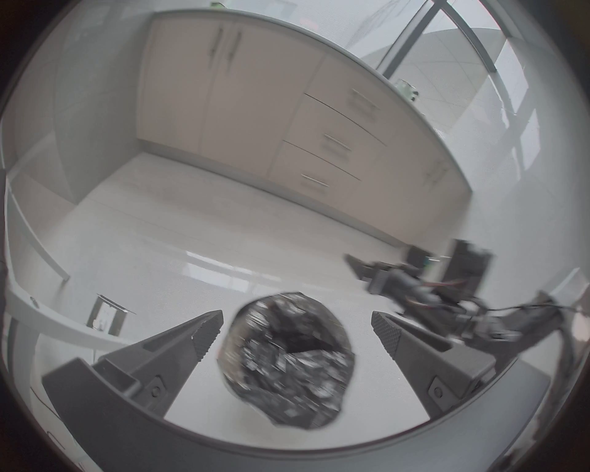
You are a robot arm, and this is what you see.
Q: Quick one: depth of the spot at 371,255? Use cm.
A: approx. 101.3 cm
Q: I want to know how far the spot at 207,120 is from the spot at 341,101. Use cm.
A: approx. 58.5 cm
Q: How far away does the spot at 207,120 sit from the point where this was shot? Use cm.
A: approx. 56.0 cm
Q: Work out how far the spot at 208,281 is from the spot at 214,363. Use cm.
A: approx. 25.3 cm
Q: How far is the spot at 182,181 from me, looking through this camera? Use cm.
A: approx. 67.5 cm
